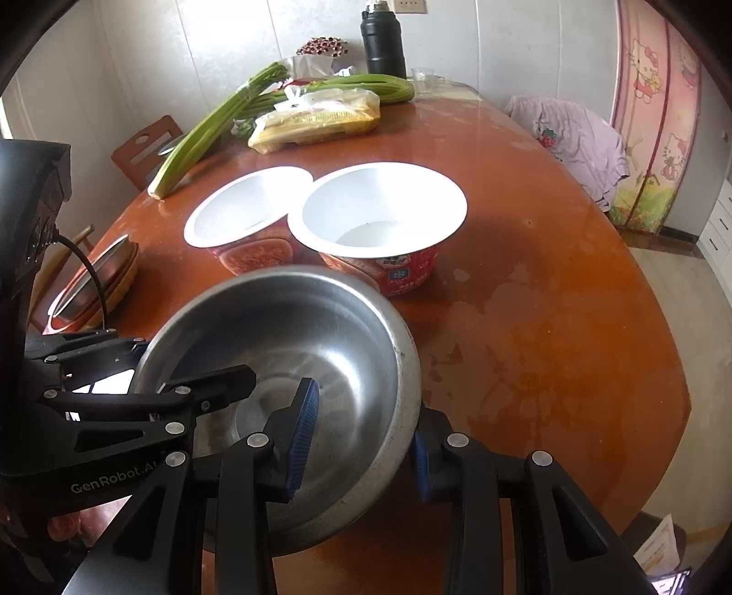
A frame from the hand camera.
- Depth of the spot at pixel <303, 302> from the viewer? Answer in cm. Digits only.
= 15.3
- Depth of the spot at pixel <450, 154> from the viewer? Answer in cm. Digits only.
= 30.7
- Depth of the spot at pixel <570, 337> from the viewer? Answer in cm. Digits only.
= 14.5
